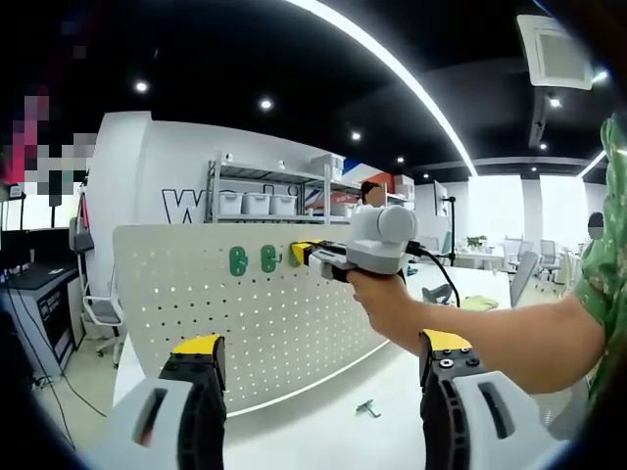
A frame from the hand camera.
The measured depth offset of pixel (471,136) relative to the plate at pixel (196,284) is 258 centimetres.
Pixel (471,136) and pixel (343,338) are 440 centimetres apart.
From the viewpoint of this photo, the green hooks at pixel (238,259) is 29 centimetres away.
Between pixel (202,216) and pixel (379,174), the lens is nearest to pixel (202,216).
